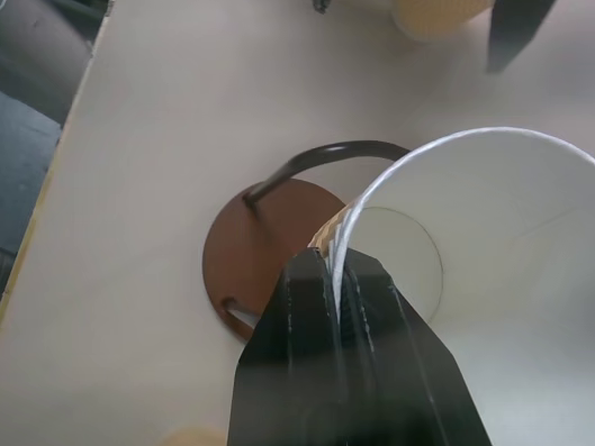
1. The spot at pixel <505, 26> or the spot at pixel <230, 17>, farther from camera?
The spot at pixel <230, 17>.
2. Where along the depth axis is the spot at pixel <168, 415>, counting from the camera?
9.9 inches.
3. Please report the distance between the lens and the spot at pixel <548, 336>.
4.3 inches.
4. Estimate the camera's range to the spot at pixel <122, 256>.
10.0 inches.
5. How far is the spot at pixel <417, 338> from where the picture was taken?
2.6 inches.
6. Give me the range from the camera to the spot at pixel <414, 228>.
6.3 inches.
